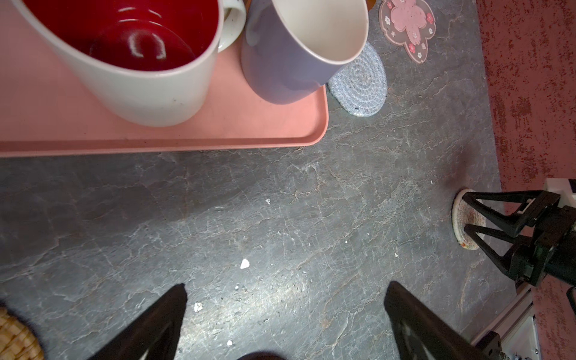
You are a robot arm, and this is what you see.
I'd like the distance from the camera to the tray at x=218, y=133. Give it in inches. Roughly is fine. 7 inches
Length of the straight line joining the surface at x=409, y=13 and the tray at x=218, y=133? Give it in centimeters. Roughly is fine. 38 centimeters
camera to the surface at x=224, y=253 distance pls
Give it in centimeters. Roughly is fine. 18 centimeters
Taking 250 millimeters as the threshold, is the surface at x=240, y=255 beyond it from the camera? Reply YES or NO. NO
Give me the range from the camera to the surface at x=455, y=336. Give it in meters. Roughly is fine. 0.06 meters
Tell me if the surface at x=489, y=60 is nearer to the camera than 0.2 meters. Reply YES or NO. NO
